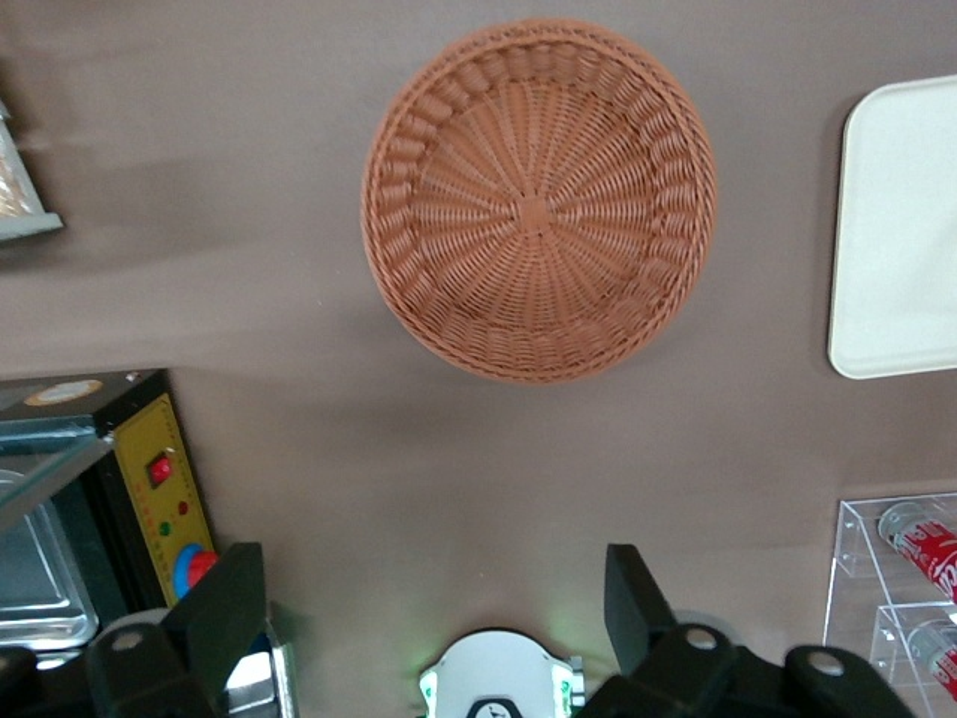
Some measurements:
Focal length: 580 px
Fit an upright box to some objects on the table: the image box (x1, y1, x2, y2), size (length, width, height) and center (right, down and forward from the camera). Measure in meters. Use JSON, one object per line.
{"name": "round wicker basket", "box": [362, 19, 715, 383], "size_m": [0.282, 0.279, 0.060], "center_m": [0.049, -0.125, 0.505]}

